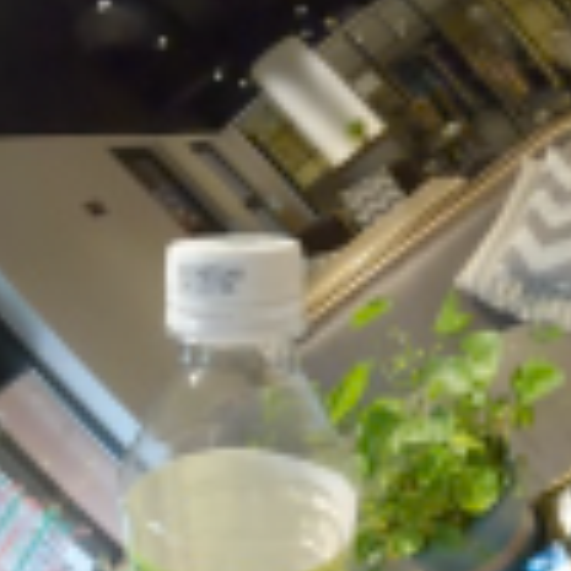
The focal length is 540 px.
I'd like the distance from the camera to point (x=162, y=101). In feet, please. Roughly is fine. 14 ft
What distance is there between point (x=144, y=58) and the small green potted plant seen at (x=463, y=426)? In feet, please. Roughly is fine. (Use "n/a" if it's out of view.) 12 ft
